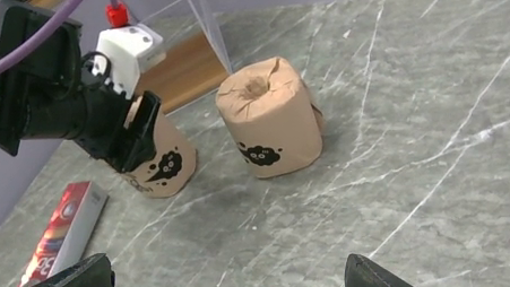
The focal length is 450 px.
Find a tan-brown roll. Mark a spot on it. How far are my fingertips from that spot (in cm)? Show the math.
Where the fingertips would meet: at (226, 265), depth ≈ 14.9 cm
Tan-brown roll: at (273, 119), depth ≈ 50.7 cm
Forward = object depth - fingertip depth = 50.7 - 14.9 = 35.8 cm
Right of the fingertips ≈ 4.0 cm
Down from the fingertips ≈ -12.2 cm
Straight-line distance = √(forward² + right² + down²) = √(35.8² + 4.0² + (-12.2)²) = 38.0 cm
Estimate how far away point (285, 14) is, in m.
0.797
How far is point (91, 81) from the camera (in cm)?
45.6
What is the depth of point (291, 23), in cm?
77.4
